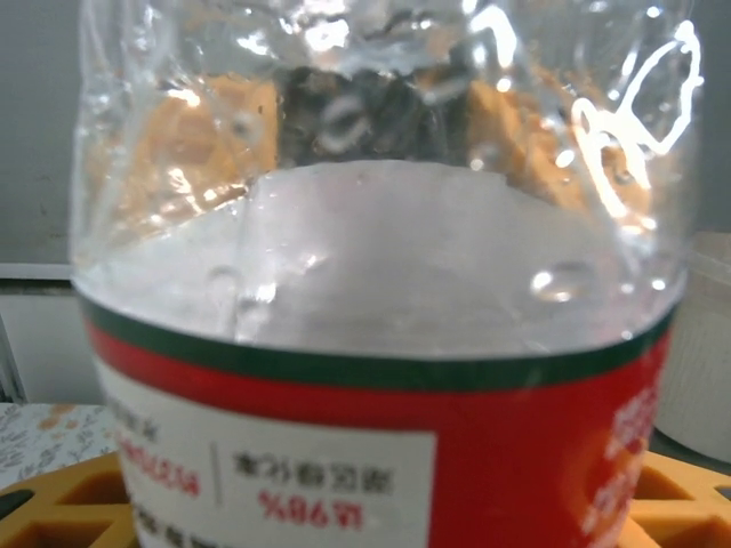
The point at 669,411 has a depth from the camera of 0.696 m.
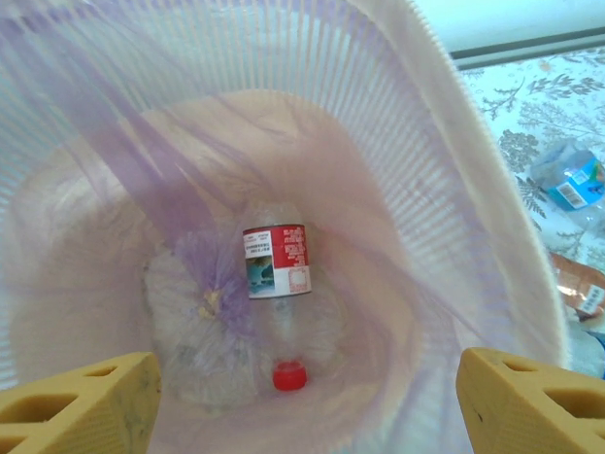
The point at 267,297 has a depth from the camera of 0.353 m.
